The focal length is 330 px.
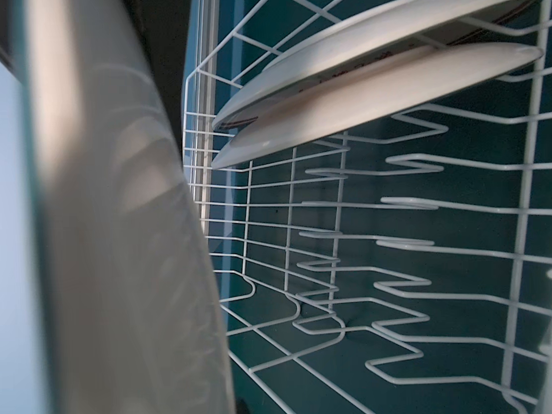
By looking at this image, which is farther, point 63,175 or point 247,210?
point 247,210

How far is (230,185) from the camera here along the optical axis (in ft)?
1.786

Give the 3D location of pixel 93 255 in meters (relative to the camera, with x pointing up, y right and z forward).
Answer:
(-0.008, -0.031, 0.052)

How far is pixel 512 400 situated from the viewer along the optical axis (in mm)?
242

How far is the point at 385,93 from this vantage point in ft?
0.521

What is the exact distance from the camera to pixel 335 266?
0.360 metres

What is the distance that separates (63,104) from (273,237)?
0.420 m

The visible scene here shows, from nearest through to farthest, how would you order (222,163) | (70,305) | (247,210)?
(70,305) < (222,163) < (247,210)

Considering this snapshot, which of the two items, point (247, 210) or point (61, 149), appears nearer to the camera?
point (61, 149)

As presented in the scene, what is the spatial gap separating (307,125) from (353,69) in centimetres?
3.4

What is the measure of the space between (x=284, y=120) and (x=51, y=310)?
146mm

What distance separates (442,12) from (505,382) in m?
0.211

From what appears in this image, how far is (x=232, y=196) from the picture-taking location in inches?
21.90

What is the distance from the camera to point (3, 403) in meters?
0.398

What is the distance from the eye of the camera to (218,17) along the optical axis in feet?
1.798

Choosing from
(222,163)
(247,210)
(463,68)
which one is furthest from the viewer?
(247,210)

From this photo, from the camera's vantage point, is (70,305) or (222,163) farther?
(222,163)

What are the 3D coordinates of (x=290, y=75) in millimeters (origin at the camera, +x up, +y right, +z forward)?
(60, 5, 174)

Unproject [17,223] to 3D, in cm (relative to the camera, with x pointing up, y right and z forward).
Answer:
(-2.1, -37.5, 41.7)

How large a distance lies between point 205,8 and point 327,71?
462mm

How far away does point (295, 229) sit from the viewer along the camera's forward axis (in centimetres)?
42.6

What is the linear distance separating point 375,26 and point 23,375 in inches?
22.48

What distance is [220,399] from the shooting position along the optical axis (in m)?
0.074
